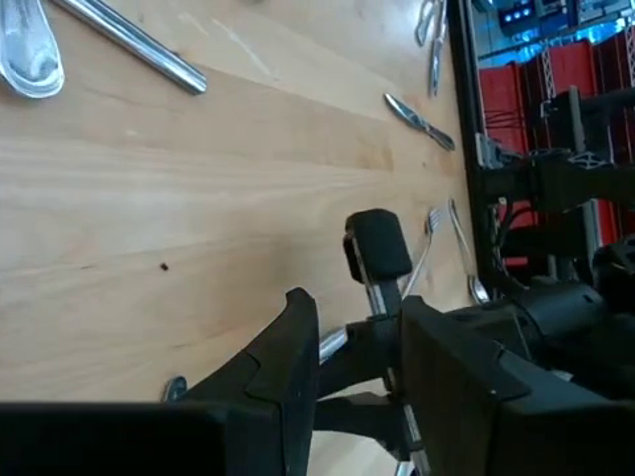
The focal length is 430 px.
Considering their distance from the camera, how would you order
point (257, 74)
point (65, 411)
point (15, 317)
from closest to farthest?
point (65, 411) < point (15, 317) < point (257, 74)

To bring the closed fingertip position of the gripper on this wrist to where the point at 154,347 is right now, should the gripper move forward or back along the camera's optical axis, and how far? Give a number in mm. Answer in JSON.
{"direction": "forward", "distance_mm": 83}

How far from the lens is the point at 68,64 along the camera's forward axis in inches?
6.74

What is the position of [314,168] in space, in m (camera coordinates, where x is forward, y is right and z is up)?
(0.312, -0.002, 0.050)

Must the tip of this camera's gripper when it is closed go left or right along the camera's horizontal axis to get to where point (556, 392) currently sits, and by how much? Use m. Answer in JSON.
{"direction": "right", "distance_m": 0.024}

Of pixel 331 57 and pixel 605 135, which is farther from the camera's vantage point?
pixel 605 135

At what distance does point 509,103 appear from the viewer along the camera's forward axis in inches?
94.87

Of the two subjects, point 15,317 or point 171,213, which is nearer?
point 15,317

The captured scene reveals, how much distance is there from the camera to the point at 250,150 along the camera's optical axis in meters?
0.257

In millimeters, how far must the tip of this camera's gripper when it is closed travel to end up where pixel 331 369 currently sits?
134

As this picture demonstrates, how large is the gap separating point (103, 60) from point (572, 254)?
1.082 metres

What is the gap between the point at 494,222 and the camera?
67.6 centimetres

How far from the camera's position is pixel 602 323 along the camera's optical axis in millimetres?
218

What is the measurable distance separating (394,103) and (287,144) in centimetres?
19.9

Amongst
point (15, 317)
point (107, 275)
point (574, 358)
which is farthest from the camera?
point (574, 358)

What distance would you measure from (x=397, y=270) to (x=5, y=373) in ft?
0.588

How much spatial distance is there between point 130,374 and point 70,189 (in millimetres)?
81

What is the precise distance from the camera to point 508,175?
0.651 metres

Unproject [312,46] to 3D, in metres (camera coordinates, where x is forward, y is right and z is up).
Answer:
(0.325, -0.004, 0.145)

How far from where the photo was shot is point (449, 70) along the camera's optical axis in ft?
2.086

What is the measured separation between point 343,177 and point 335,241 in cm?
5.4

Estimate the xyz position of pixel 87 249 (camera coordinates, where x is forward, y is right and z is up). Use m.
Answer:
(0.172, -0.093, -0.005)

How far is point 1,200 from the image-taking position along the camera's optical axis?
14.8 centimetres

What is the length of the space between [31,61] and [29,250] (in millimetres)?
69

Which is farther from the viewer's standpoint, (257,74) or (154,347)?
(257,74)

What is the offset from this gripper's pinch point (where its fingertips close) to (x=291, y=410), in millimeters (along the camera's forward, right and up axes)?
(-39, -14, -8)

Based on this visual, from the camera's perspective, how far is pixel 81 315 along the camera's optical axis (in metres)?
0.168
